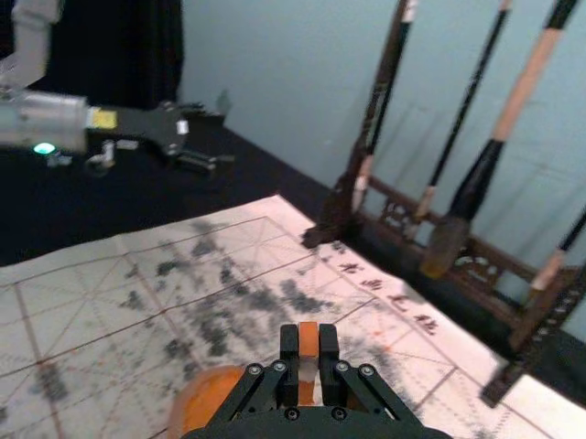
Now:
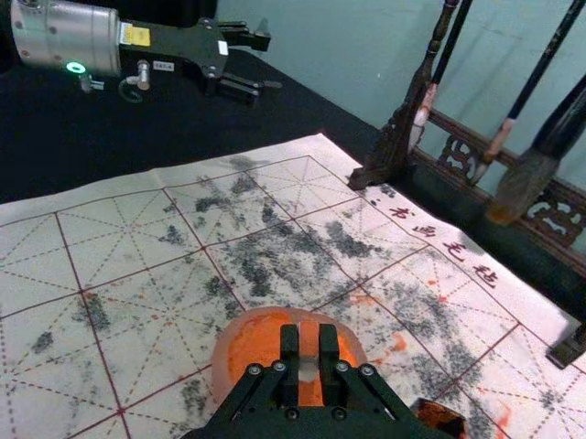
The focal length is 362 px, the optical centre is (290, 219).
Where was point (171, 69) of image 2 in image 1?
[134, 147]
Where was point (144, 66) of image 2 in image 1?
[109, 145]
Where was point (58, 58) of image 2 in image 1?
[27, 141]
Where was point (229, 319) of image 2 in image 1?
[187, 381]
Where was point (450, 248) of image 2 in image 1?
[394, 299]
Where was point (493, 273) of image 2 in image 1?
[432, 321]
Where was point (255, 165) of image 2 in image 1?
[215, 227]
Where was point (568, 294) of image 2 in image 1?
[498, 336]
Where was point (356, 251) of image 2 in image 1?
[308, 306]
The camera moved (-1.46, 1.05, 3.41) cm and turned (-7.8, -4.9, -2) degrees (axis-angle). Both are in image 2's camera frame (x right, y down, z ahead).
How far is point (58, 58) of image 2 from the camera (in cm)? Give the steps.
In image 1: (27, 141)
Lens distortion: small
Corrected for the turn = (27, 141) rotated by (7.8, 4.9, 2) degrees = (66, 85)
Parallax in y = 85 - 58 = 27 px
Pixels from centre = 85 - 219 = -134 px
Depth = (focal length * move down - pixels from centre * move ahead) / parallax = (362 * 1.05 - (-134) * 3.41) / 27 = (380.1 - (-456.94)) / 27 = 837.04 / 27 = 31.0 cm
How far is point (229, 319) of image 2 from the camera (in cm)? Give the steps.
In image 1: (187, 381)
Lens distortion: small
Corrected for the turn = (187, 381) rotated by (7.8, 4.9, 2) degrees = (220, 319)
Parallax in x = 220 - 229 = -9 px, too small to triangulate
Depth: about 27.1 cm
